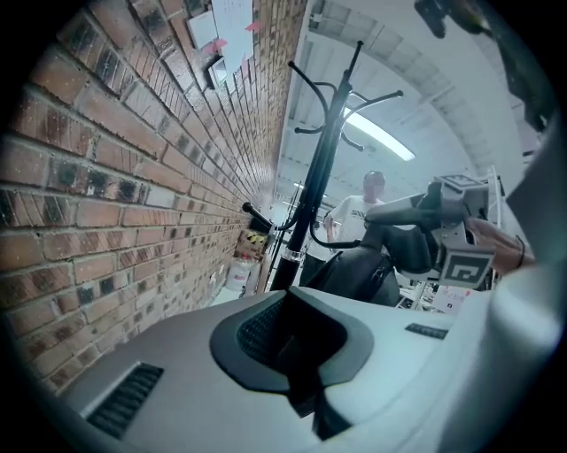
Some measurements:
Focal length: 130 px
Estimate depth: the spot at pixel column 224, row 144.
55.1 centimetres.
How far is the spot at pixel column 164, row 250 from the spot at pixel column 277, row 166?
309.8 centimetres.
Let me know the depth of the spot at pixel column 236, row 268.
163.4 centimetres.
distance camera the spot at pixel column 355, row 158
235.3 centimetres.
